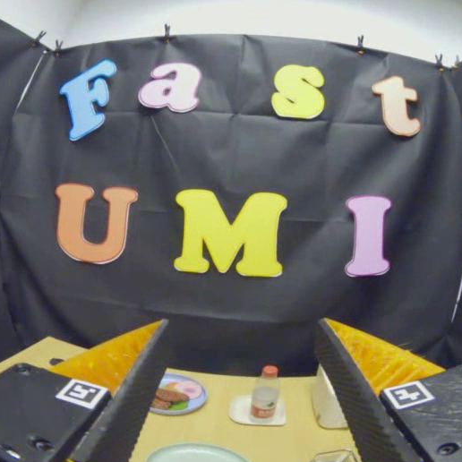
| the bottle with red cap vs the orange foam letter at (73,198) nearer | The bottle with red cap |
